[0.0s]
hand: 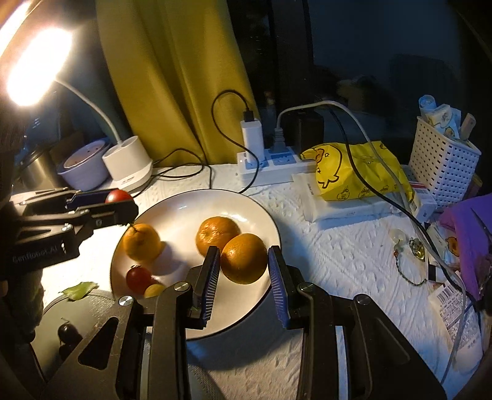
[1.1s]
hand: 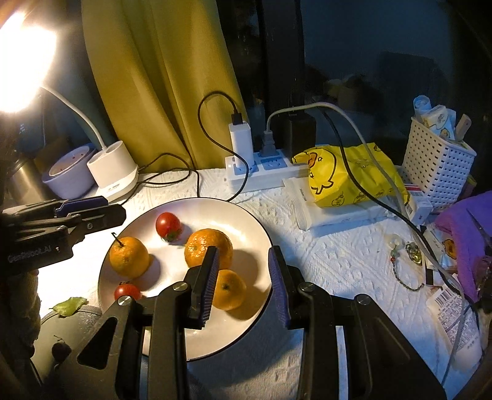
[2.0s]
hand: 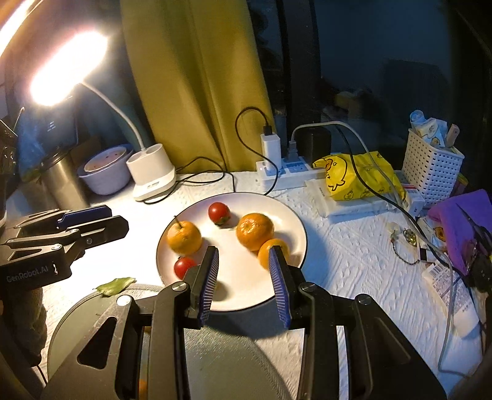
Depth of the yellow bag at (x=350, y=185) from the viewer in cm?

22.7 cm

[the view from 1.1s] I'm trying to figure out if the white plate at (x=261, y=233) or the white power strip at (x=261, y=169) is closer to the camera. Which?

the white plate

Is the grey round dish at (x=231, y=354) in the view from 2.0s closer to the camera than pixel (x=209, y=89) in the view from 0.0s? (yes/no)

yes

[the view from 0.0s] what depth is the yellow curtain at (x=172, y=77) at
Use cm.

23.9 cm

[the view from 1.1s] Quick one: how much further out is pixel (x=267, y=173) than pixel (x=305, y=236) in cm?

5.9 cm

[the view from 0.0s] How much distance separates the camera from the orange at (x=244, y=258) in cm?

11.6 cm

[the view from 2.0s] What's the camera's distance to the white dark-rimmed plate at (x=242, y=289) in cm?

18.4 cm

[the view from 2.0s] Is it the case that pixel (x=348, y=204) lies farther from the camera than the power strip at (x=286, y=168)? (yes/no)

no

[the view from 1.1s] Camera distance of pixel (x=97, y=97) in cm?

23.9 cm

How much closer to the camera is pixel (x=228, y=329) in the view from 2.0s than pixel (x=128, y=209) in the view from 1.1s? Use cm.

11.3 cm

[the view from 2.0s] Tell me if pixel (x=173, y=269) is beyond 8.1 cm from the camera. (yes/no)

yes

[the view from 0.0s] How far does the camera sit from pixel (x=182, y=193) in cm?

23.4 cm

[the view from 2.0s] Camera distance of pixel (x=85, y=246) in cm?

9.7 cm

